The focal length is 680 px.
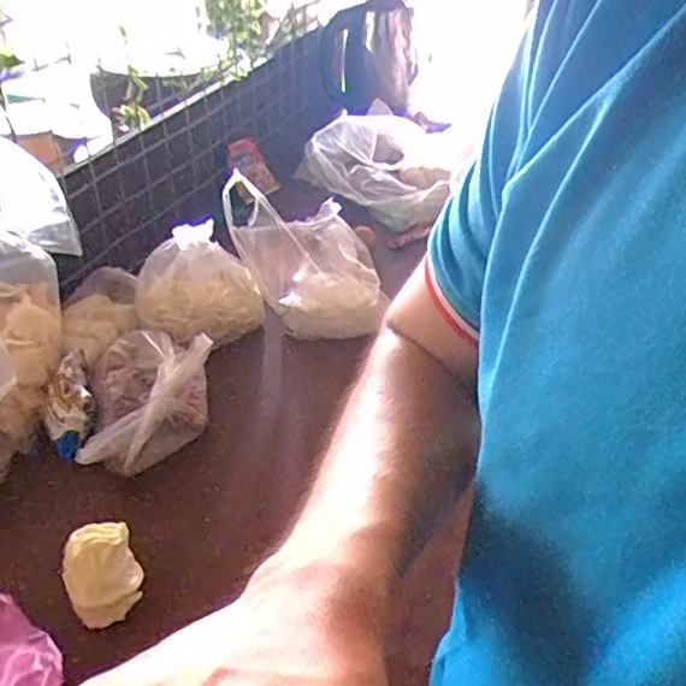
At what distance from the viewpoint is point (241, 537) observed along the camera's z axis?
28.50 inches

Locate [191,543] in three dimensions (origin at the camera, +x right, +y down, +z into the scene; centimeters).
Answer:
(-15.5, 20.5, 69.8)

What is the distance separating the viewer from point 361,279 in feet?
2.585

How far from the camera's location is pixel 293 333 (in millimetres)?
742

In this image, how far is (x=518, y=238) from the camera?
26.2 cm

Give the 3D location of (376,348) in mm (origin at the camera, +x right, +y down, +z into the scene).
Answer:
(20, 3, 408)

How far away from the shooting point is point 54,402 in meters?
0.664

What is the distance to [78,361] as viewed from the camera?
2.251 feet

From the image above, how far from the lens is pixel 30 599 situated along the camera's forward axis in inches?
24.66

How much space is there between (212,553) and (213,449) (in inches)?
4.38

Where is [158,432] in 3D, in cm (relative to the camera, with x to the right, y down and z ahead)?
(-17.7, 8.6, 65.2)

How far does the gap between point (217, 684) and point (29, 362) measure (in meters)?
0.563

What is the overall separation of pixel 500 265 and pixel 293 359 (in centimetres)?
47.7

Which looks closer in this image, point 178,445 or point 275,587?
point 275,587

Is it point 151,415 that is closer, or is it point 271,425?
point 151,415

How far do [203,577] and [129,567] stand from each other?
172 mm

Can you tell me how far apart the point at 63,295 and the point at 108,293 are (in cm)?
5.6

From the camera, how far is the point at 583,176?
22.9 cm

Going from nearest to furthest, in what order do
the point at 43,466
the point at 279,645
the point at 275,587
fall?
the point at 279,645, the point at 275,587, the point at 43,466

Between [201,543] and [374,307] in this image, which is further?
[374,307]

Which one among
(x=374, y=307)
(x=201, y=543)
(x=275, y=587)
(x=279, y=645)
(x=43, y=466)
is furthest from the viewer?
(x=374, y=307)

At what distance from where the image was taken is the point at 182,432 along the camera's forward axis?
0.671m

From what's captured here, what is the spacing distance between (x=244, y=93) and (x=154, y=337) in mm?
316
